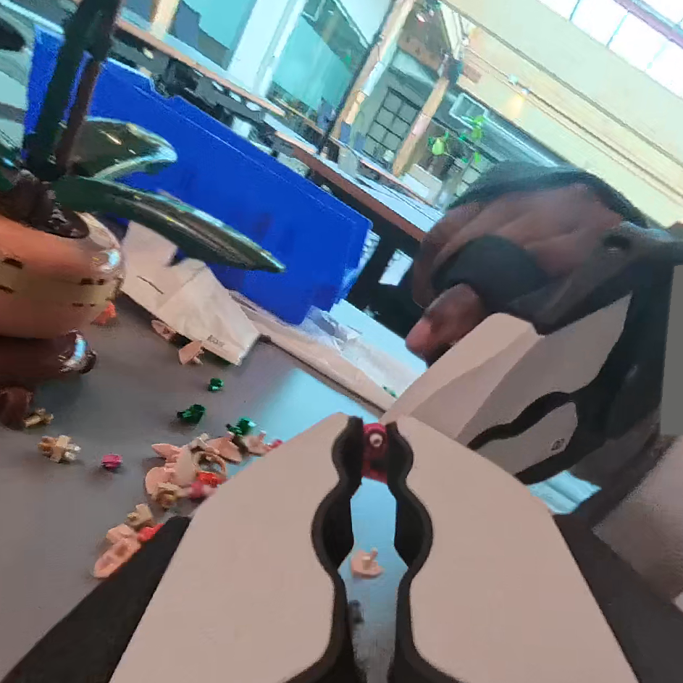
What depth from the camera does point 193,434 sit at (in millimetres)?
300

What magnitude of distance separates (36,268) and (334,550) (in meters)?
0.174

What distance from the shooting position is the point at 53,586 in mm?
176

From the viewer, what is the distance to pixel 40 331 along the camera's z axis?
0.239 metres

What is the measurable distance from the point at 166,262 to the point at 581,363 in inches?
12.84

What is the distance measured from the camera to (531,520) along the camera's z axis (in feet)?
0.286

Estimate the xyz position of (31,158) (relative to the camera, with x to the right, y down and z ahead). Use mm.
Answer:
(-113, -62, 240)

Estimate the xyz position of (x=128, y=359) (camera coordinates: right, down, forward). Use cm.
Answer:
(-11.8, 1.5, 33.7)

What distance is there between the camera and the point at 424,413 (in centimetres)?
14.4

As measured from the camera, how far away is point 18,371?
0.774 feet

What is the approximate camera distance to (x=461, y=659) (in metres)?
0.064

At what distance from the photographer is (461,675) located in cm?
6.2

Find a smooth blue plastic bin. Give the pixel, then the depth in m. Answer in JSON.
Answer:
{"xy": [250, 206], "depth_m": 0.514}
